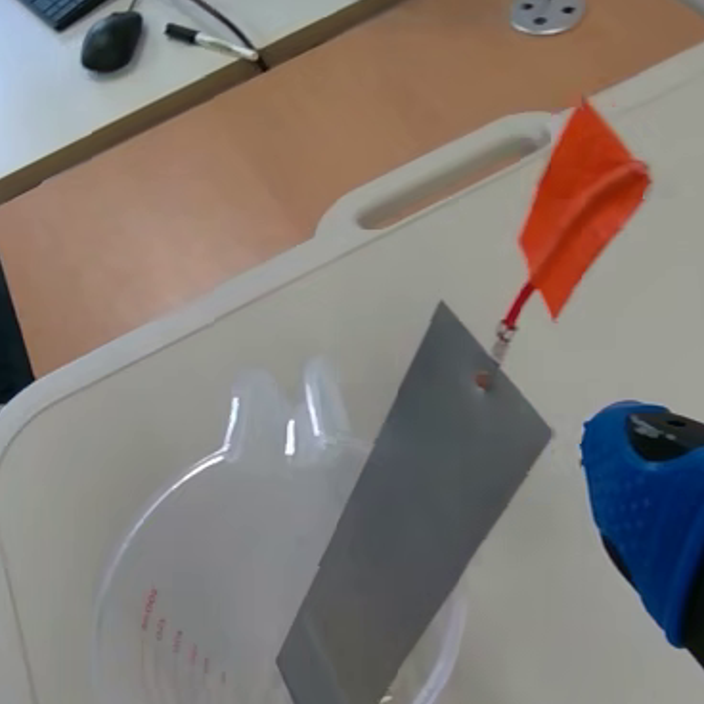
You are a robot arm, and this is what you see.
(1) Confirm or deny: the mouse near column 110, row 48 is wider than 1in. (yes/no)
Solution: Yes.
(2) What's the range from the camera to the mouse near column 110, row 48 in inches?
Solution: I'd say 32.0in.
